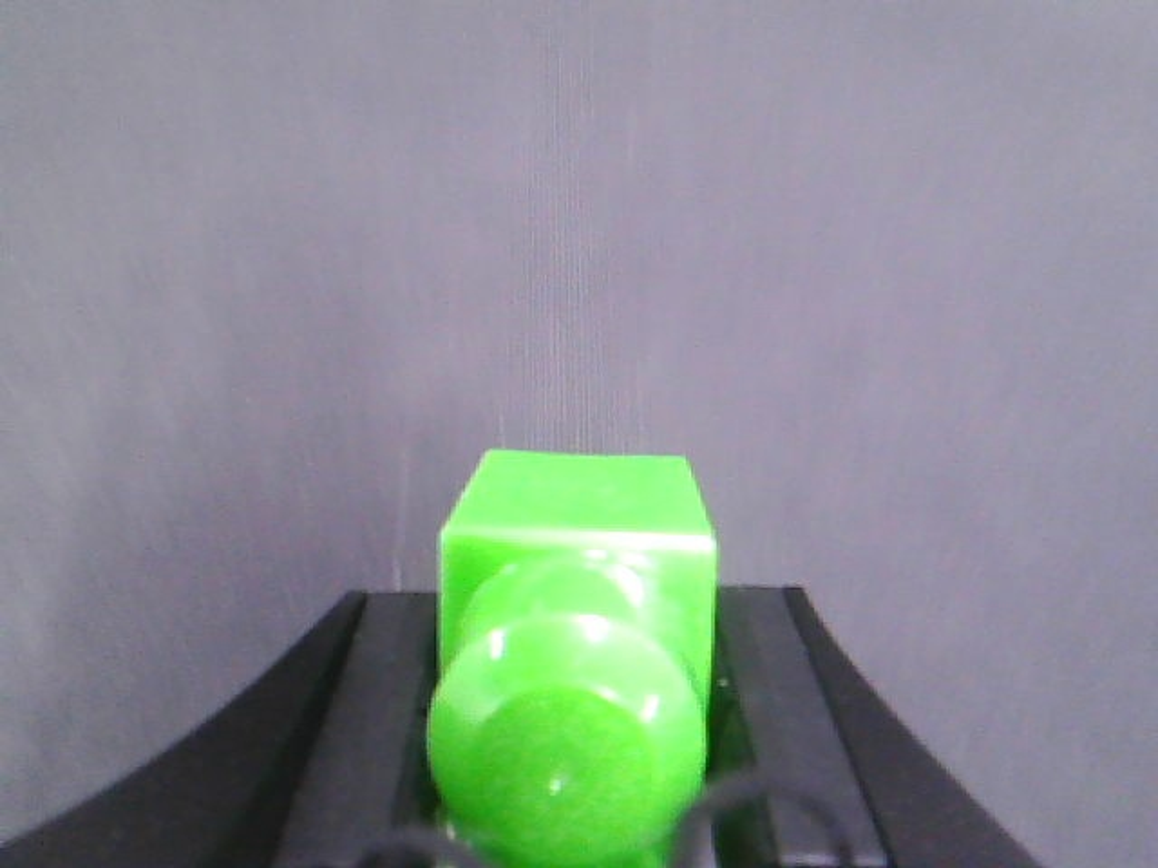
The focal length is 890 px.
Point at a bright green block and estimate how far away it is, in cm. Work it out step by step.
Location: (576, 606)
Opposite edges: (440, 652), (710, 670)
Size in pixels = √((710 - 440)² + (670 - 652)²) = 271 px
Actual size ≈ 2.9 cm
Distance from the camera = focal length · actual size / size in pixels = 890 · 2.9 / 271 = 9.5 cm
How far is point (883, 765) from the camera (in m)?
0.08
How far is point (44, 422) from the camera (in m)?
0.31
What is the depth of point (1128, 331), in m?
0.36
